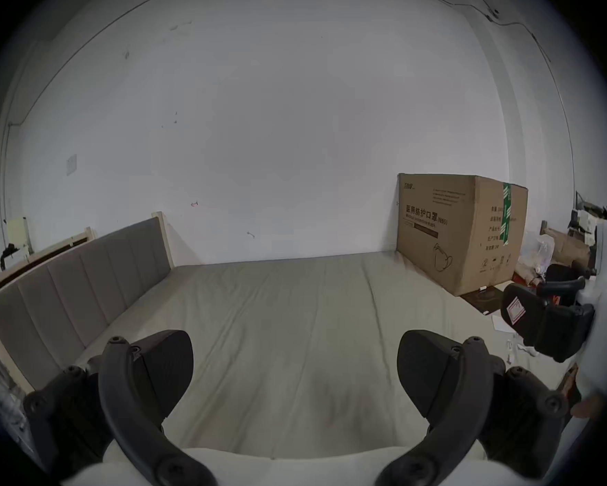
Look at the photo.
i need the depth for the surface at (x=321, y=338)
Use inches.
around 21.4 in

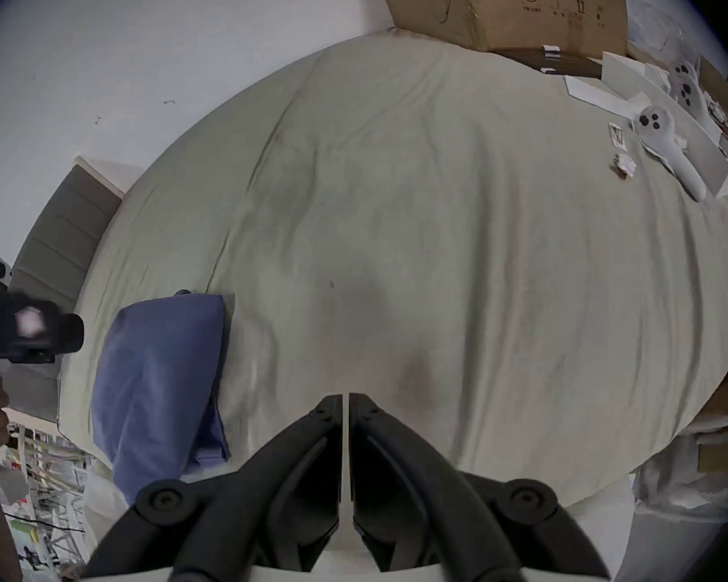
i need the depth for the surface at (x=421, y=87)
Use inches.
around 10.7 in

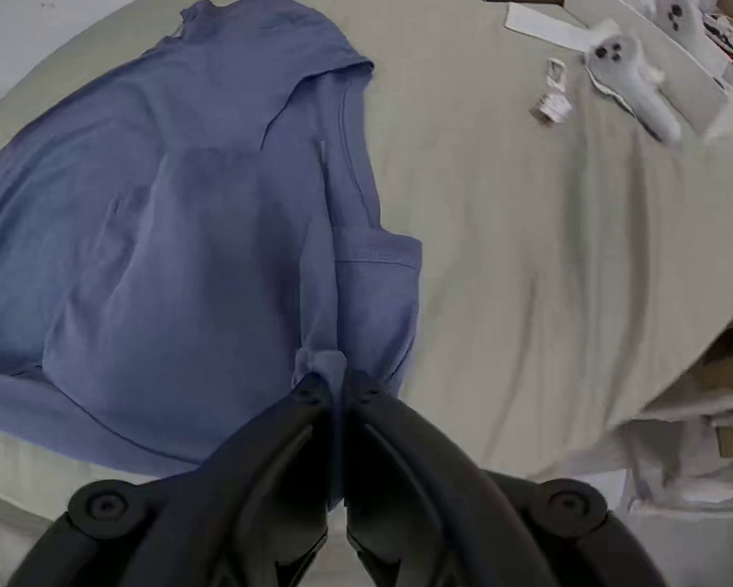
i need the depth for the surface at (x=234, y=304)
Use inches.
around 6.5 in

